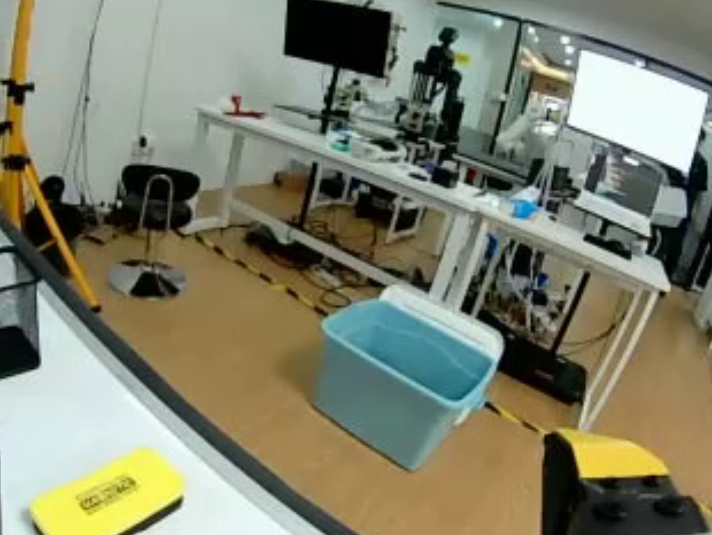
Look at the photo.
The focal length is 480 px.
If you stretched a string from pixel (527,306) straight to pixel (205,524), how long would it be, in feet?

8.5

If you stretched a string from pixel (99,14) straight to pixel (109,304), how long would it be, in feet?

5.3

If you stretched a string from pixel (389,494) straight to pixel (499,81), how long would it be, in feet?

16.9

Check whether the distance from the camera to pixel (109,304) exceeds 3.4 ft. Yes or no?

yes

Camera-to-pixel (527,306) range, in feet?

8.7

